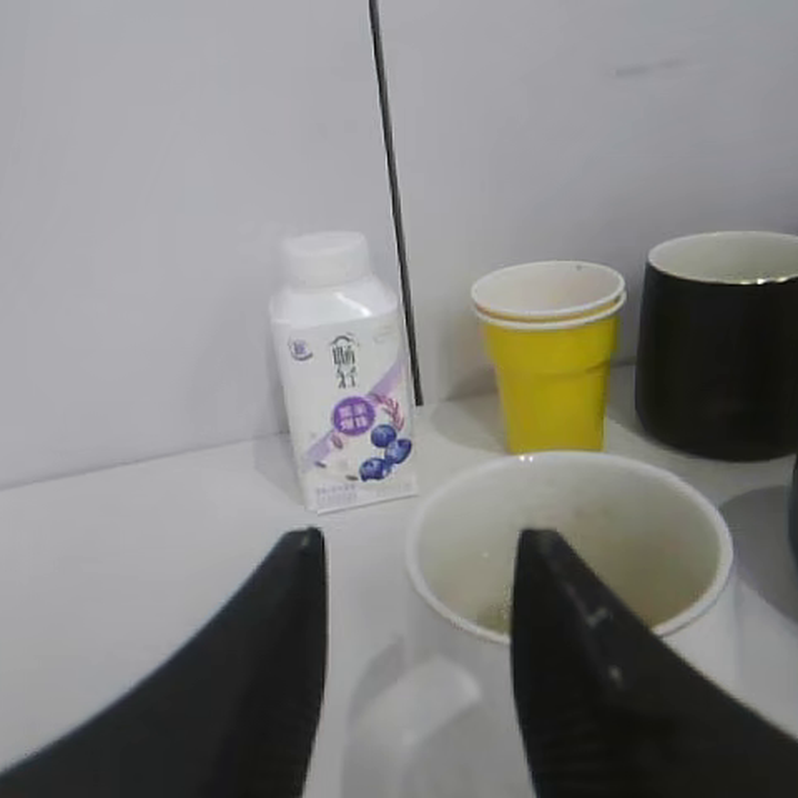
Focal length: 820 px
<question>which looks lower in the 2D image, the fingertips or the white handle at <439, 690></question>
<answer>the white handle at <439, 690></answer>
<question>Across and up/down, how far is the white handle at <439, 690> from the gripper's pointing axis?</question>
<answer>right 0.007 m; down 0.059 m</answer>
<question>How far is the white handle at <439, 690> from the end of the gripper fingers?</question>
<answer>roughly 0.074 m</answer>
